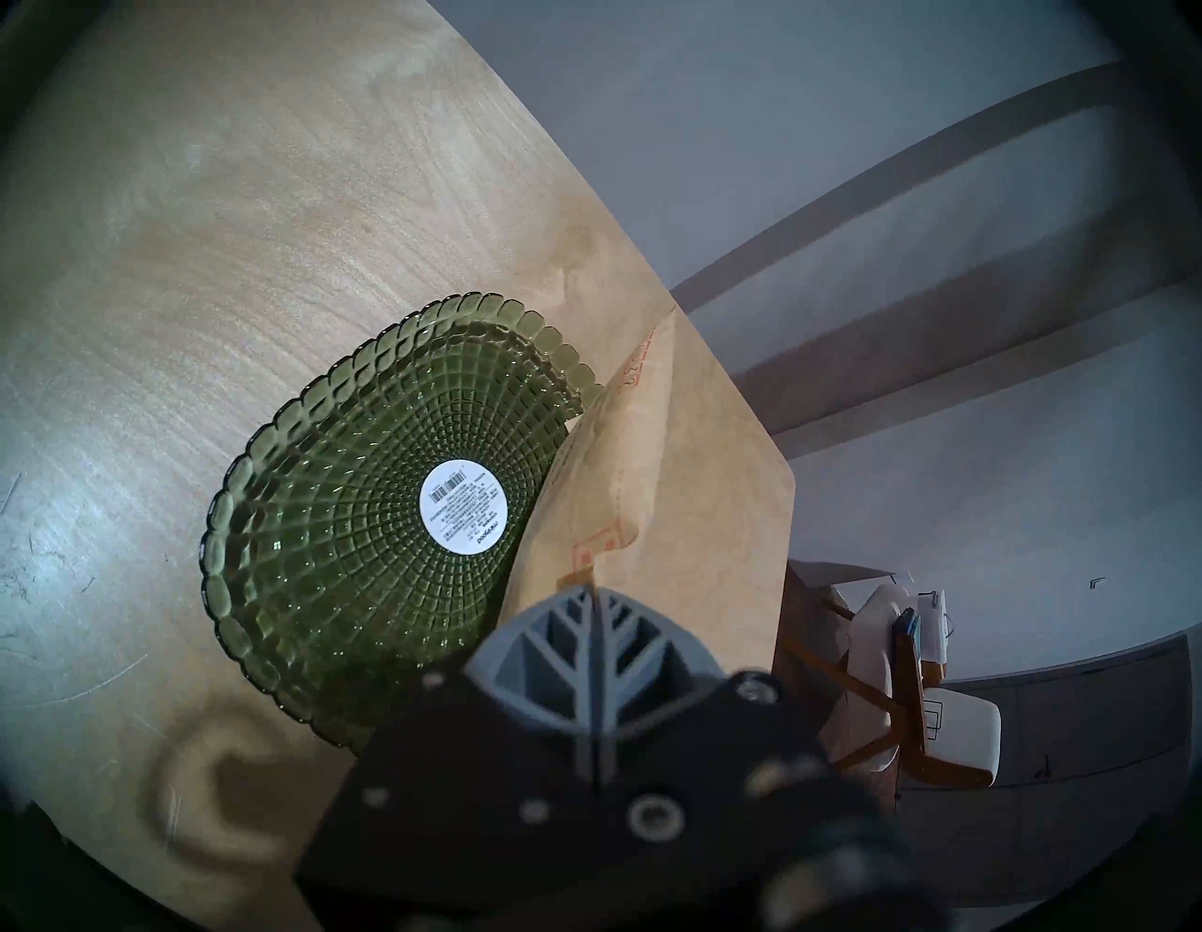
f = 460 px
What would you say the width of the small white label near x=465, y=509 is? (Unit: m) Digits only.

0.041

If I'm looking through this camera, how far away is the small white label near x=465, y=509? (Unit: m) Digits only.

0.210

